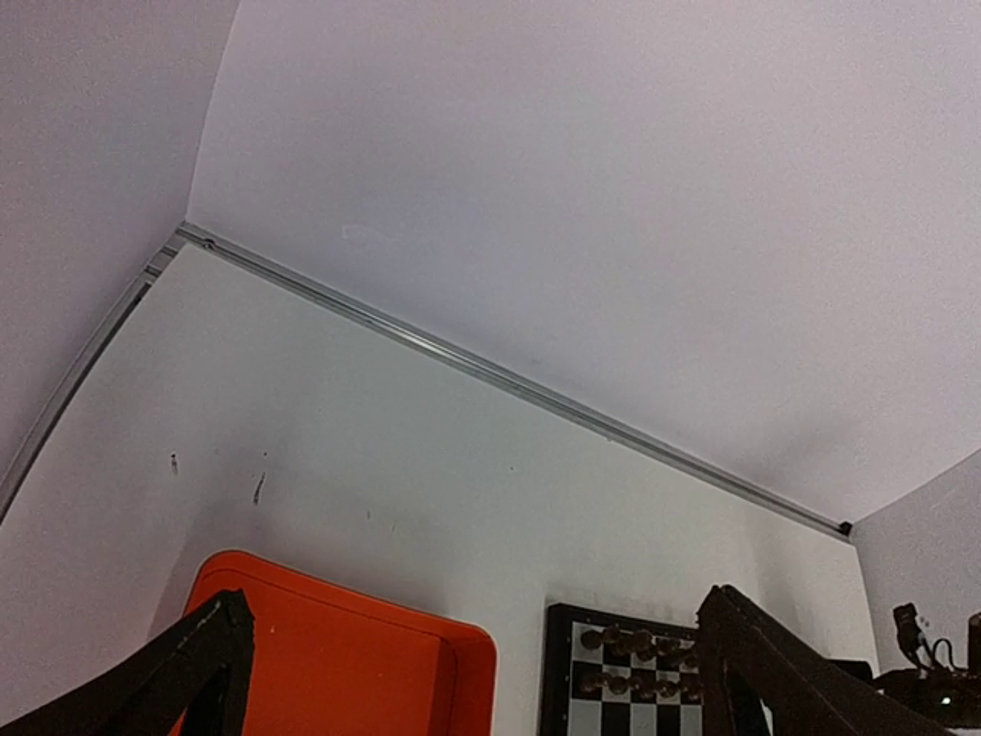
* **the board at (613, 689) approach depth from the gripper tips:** 5.6 in
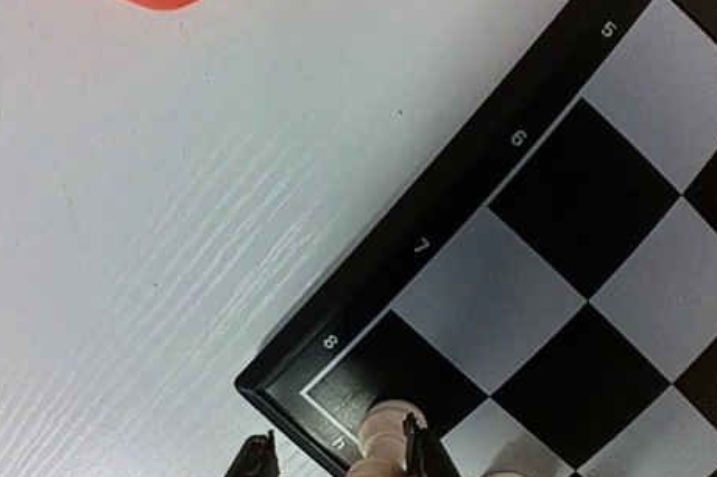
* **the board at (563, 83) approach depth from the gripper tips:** 1.7 in
